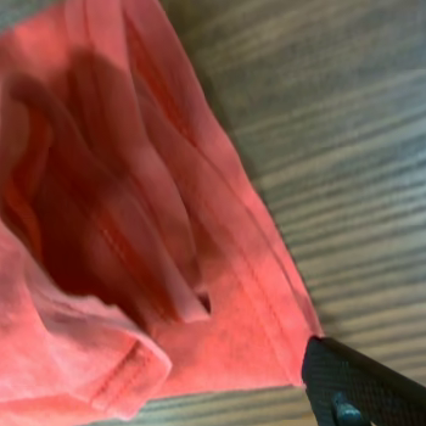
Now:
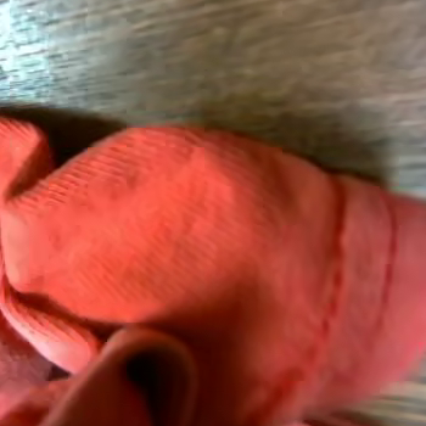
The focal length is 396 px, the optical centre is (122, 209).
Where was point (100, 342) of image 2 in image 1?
moved
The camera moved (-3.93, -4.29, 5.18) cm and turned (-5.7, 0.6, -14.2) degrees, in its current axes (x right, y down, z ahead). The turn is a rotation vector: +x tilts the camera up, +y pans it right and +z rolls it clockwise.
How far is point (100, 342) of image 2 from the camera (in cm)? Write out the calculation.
Same point in image 1: it moved, so can't triangulate
Depth by eye ≈ 7.0 cm
